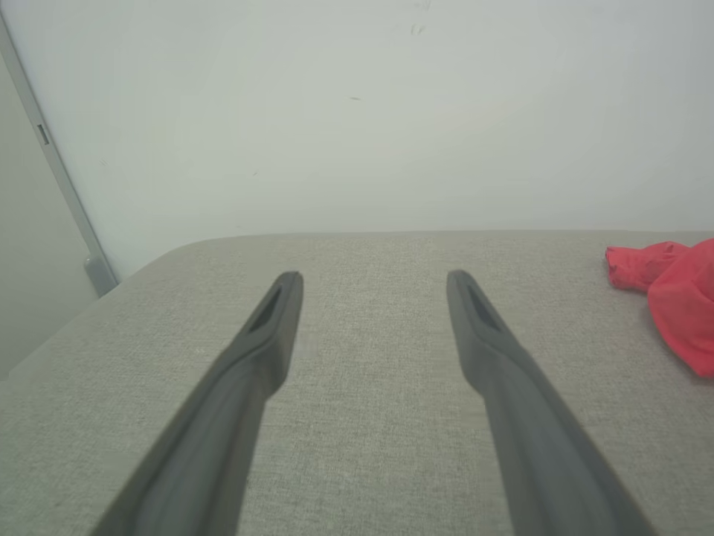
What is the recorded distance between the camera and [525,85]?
1.780ft

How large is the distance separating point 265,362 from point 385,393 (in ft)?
0.63

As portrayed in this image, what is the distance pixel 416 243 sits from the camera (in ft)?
1.51

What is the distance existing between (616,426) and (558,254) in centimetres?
22.3

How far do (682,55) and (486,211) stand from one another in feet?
1.23

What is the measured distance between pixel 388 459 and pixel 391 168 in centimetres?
52.7

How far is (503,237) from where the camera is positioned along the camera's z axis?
1.472ft

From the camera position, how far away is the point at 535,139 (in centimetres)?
57.9

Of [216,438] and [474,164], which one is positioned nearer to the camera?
[216,438]

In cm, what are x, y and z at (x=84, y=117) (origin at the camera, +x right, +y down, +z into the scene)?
(-52.4, -28.9, 71.0)

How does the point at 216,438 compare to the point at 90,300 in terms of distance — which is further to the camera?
the point at 90,300

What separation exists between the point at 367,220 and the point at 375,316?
0.41 m

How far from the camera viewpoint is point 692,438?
0.639 ft

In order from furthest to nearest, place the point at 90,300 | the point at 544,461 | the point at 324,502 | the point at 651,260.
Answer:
1. the point at 90,300
2. the point at 651,260
3. the point at 324,502
4. the point at 544,461

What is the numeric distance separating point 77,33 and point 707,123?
1074 millimetres

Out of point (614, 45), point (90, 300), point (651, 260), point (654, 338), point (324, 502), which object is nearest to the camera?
point (324, 502)

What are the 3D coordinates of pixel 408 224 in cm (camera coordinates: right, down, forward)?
(9.9, -8.5, 69.7)

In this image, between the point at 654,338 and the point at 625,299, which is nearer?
the point at 654,338

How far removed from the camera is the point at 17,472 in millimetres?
248

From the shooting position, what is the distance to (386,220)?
2.312 feet

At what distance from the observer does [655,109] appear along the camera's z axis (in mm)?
520

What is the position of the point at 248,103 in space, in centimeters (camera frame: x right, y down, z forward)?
(-19.1, -29.0, 64.3)

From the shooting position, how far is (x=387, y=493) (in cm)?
20.2
